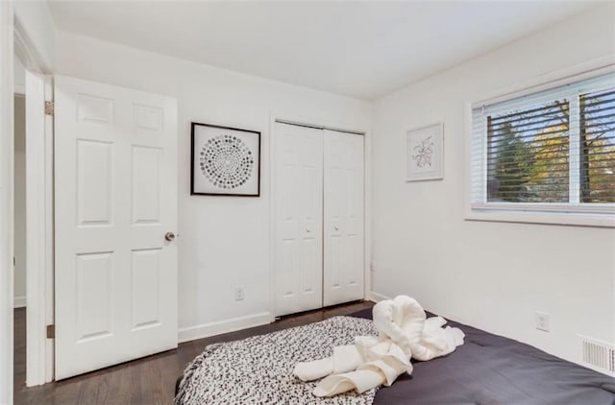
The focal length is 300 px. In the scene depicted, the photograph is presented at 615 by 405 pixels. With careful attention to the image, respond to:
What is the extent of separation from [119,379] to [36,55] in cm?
204

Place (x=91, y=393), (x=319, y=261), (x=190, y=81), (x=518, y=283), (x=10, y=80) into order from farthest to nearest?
(x=319, y=261) > (x=190, y=81) > (x=518, y=283) > (x=91, y=393) > (x=10, y=80)

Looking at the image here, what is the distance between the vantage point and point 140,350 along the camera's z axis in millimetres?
2191

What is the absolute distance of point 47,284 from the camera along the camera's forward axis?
6.39ft

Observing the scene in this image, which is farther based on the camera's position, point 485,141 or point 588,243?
point 485,141

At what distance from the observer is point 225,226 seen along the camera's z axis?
106 inches

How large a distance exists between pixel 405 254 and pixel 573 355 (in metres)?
1.42

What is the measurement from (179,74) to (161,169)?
0.83 meters

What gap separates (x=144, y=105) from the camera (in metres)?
2.24

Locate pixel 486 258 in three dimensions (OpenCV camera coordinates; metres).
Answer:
(1.40, 0.44, 2.36)

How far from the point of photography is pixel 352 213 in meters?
3.44

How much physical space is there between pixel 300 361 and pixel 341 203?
220 centimetres

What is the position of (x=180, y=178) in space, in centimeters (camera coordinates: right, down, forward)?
(-105, -20, 250)

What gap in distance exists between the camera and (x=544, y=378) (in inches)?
45.6

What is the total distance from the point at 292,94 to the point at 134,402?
272 cm

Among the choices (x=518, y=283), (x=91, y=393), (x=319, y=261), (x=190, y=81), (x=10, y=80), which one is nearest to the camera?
(x=10, y=80)

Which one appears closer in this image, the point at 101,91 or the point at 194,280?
the point at 101,91

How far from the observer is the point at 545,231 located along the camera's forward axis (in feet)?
6.63

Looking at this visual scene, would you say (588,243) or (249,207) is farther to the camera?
(249,207)

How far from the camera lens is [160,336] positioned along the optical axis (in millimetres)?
2277

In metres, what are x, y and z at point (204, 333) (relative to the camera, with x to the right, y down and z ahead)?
(-0.88, 1.12, 2.57)

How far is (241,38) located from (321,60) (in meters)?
0.67

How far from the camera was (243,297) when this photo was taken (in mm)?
2777
